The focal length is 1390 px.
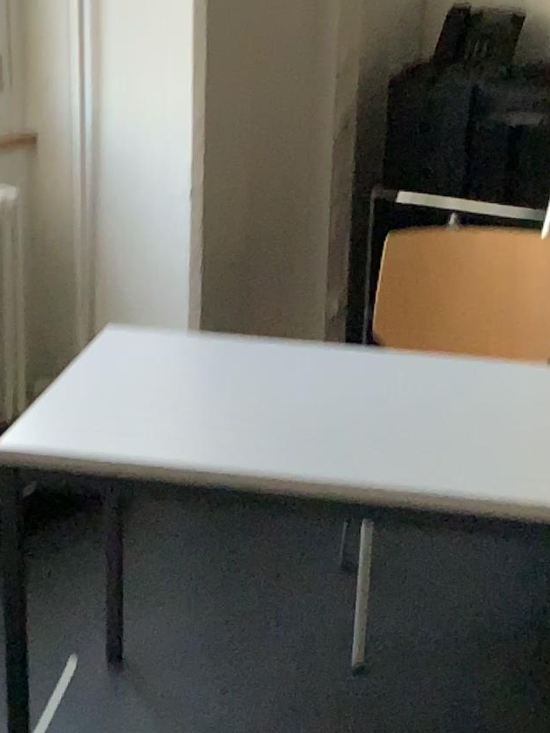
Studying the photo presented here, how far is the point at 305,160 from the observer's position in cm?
372

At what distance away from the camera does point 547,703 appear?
9.13 feet

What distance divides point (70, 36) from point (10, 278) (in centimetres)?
63

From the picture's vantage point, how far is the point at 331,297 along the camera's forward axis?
155 inches

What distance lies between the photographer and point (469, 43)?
3894 millimetres

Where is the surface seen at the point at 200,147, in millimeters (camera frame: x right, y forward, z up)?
(-181, 3377, 534)

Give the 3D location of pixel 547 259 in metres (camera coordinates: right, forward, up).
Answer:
(0.61, 3.14, 0.24)

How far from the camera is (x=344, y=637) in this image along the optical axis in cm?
297

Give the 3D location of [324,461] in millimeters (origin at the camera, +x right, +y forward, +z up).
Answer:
(75, 2083, -142)

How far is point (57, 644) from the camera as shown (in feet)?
9.46

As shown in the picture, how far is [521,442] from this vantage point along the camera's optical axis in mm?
2174

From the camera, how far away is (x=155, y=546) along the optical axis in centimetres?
332

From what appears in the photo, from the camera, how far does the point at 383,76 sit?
12.9 ft
